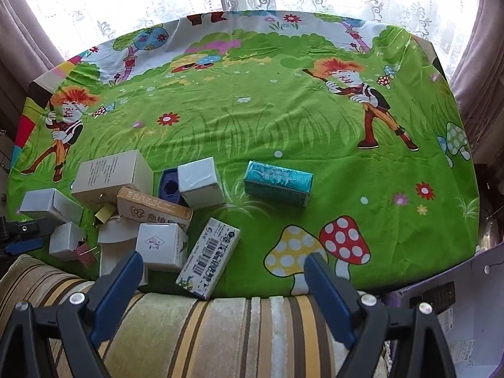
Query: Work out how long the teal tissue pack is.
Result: about 0.068 m
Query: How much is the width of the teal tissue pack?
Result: about 0.036 m
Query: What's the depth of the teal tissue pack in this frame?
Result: about 0.218 m
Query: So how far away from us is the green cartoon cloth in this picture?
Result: about 0.308 m
